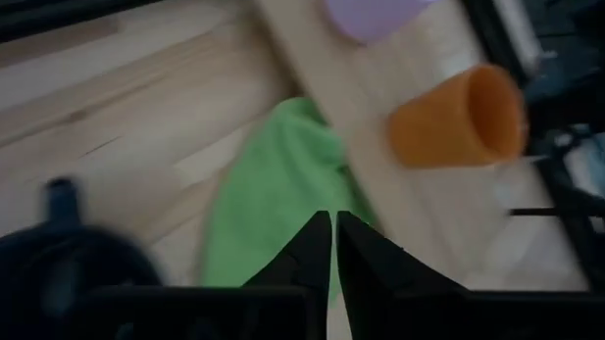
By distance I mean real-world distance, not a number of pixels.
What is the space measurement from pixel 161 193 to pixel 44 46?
144 mm

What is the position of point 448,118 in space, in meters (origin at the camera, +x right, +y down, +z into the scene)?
(0.129, -0.046, 0.277)

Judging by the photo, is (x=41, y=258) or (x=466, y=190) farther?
(x=466, y=190)

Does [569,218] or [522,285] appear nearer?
[522,285]

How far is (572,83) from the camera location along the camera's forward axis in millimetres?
469

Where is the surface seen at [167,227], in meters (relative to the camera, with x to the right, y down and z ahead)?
(-0.116, 0.050, 0.273)

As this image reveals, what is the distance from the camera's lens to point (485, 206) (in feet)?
1.371

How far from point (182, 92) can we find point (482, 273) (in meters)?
0.470

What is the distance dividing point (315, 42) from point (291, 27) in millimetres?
27

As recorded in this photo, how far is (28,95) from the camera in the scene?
24.1 cm

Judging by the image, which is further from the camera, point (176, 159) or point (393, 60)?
point (393, 60)

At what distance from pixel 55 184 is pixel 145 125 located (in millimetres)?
99

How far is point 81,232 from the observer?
0.173 metres

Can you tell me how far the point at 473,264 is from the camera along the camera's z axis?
393 mm

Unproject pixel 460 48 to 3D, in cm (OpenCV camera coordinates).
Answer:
(26.3, -20.3, 52.3)

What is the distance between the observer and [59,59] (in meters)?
0.254

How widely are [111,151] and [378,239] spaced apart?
254 mm

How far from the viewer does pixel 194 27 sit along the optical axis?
312mm

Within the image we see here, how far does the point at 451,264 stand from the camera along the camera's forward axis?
0.373 meters

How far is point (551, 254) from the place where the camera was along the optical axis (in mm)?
554

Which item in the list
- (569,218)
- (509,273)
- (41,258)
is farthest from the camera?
(569,218)

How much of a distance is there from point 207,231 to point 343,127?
0.165m

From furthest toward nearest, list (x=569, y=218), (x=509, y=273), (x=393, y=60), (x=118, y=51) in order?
1. (x=569, y=218)
2. (x=509, y=273)
3. (x=393, y=60)
4. (x=118, y=51)
